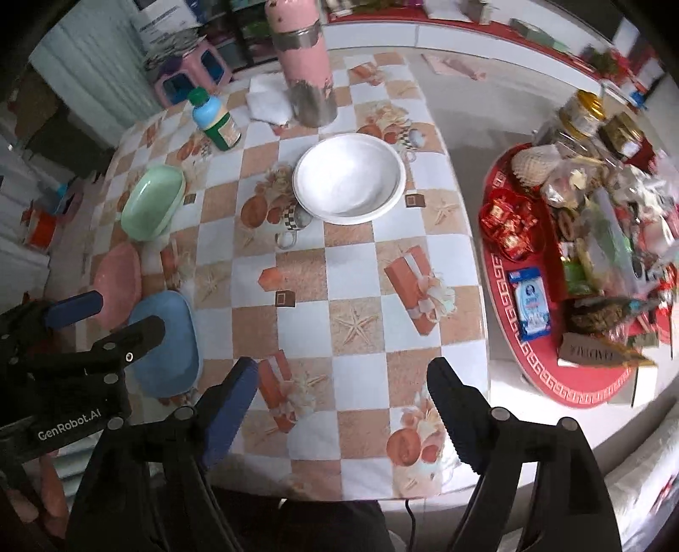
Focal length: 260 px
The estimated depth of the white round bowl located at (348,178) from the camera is 32.2 cm.
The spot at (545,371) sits 42.2 cm from the camera.
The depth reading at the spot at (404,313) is 28.7 cm.
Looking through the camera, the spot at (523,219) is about 45.4 cm away.
